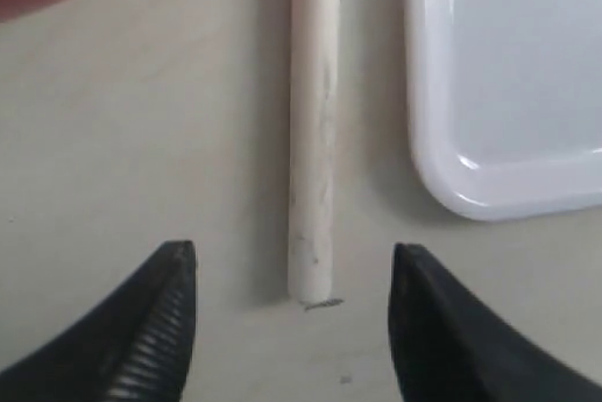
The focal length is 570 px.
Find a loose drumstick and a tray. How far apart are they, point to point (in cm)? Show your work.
Loose drumstick: at (314, 87), depth ≈ 17.6 cm
Tray: at (553, 30), depth ≈ 18.7 cm
Gap across the image ≈ 8.0 cm
Depth gap = 18.7 − 17.6 = 1.1 cm
Straight-line distance = √(gap across the image² + depth gap²) = √(8.0² + 1.1²) = 8.1 cm
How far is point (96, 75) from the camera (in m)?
0.17
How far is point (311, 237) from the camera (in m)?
0.19
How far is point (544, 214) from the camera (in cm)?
20.2
